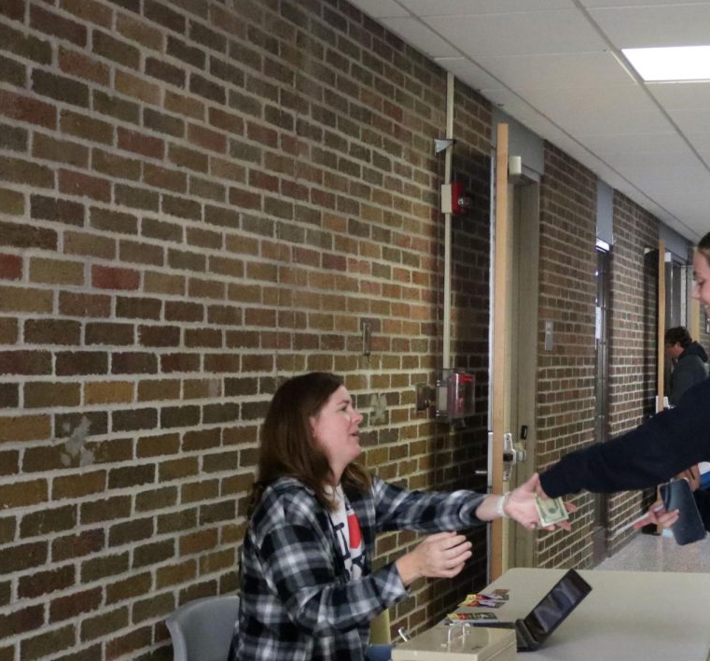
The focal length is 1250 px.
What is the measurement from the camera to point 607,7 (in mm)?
4446

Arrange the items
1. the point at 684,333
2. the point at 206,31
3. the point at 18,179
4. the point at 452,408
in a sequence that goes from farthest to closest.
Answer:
1. the point at 684,333
2. the point at 452,408
3. the point at 206,31
4. the point at 18,179

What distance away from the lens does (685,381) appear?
9.03 m

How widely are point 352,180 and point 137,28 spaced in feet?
4.87

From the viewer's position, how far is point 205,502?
352cm

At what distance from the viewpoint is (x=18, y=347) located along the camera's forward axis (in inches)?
107

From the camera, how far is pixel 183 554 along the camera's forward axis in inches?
134

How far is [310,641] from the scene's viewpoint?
117 inches

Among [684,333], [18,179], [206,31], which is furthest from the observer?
[684,333]

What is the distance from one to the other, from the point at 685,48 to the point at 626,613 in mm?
2605

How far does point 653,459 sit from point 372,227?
92.9 inches

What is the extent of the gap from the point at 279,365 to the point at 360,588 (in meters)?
1.36

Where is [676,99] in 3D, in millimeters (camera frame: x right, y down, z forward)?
(1544, -1108, 5946)

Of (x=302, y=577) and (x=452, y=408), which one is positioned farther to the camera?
(x=452, y=408)

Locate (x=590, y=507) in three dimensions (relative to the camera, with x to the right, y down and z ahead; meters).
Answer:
(1.59, 1.19, 8.40)

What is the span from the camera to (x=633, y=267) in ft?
33.5

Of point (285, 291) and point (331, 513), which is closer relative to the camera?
point (331, 513)

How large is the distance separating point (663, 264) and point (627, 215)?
536 millimetres

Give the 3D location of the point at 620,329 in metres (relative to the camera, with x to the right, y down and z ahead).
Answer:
(2.08, -0.01, 9.71)

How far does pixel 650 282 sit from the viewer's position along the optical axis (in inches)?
434

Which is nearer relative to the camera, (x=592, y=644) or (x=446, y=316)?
(x=592, y=644)

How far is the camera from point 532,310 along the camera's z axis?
711cm

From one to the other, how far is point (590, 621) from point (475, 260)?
2.95 metres
